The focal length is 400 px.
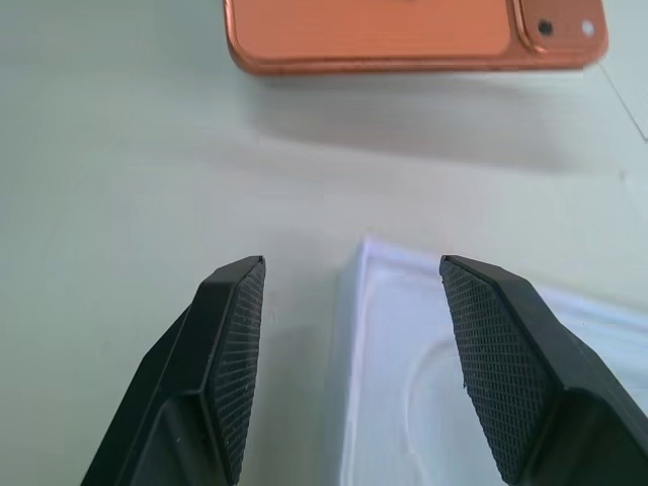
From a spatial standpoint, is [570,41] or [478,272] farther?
[570,41]

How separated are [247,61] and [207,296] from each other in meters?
0.11

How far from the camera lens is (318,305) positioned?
13.2cm

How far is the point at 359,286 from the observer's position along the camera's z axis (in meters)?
0.14

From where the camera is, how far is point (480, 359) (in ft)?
0.25

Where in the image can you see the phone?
[405,34]

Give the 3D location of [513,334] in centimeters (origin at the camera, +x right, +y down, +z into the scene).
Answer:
(3.2, 1.5, 6.6)

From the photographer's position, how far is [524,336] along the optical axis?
64 mm

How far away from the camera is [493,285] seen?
0.07m

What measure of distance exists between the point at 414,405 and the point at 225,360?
8.1 cm

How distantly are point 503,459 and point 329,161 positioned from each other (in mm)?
126

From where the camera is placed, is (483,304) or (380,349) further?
(380,349)

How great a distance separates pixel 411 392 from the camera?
4.95 inches

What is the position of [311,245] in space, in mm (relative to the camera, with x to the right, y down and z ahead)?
(-3, 1, 143)

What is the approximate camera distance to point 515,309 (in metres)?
0.07

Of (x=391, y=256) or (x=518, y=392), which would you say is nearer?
(x=518, y=392)

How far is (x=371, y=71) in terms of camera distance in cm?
15.8

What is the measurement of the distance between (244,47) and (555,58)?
13.4 centimetres
